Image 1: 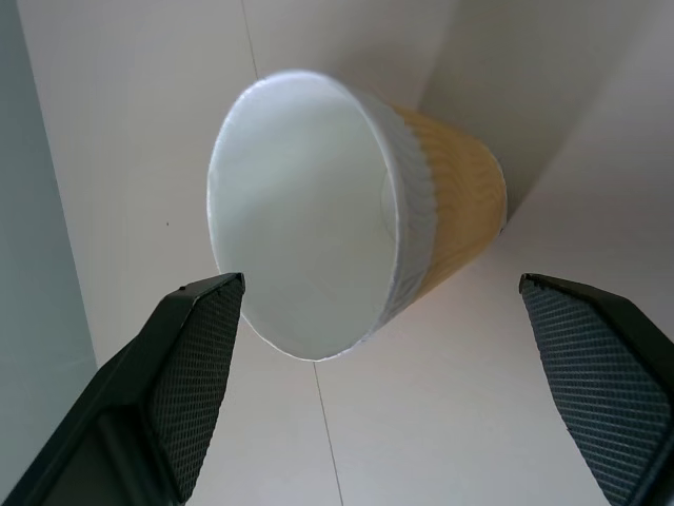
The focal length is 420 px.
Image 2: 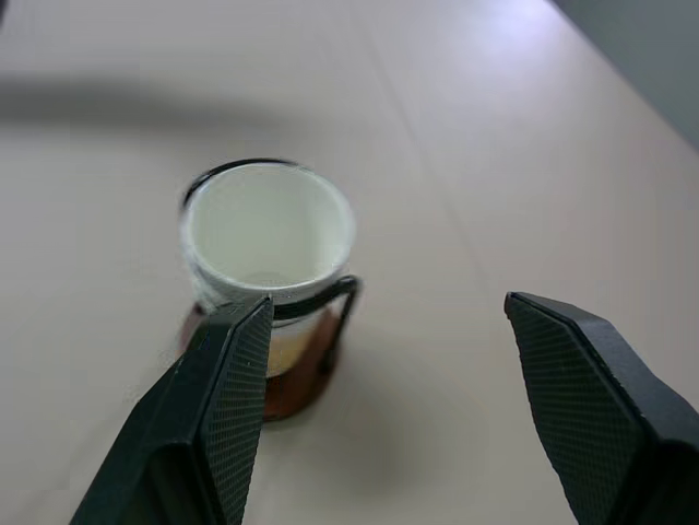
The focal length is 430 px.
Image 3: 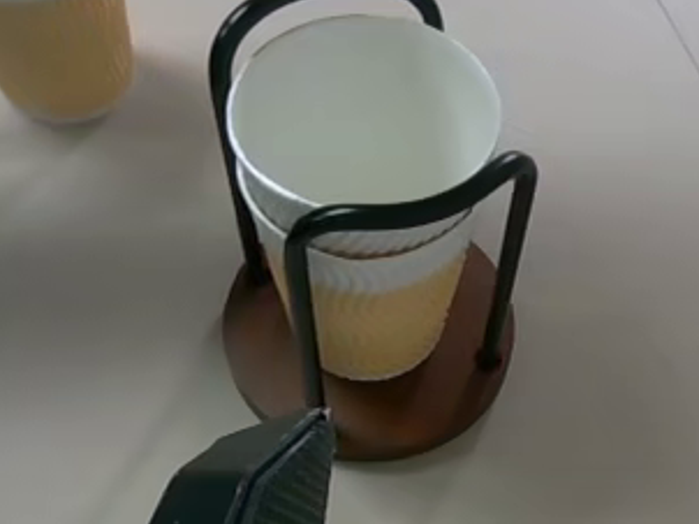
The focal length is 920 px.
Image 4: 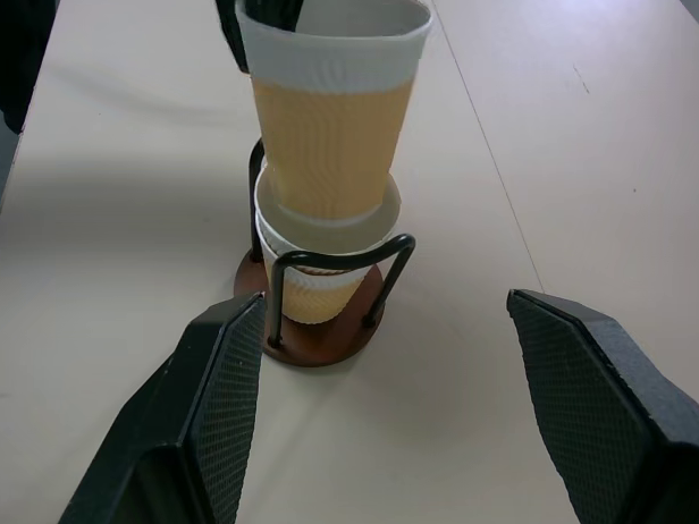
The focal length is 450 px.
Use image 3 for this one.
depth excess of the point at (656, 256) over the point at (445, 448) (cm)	5
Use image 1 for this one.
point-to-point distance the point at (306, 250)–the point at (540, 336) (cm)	8
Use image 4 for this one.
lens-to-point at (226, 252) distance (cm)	33
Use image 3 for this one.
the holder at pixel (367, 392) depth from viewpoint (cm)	32
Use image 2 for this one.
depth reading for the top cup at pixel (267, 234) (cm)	23
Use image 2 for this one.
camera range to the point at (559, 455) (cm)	8
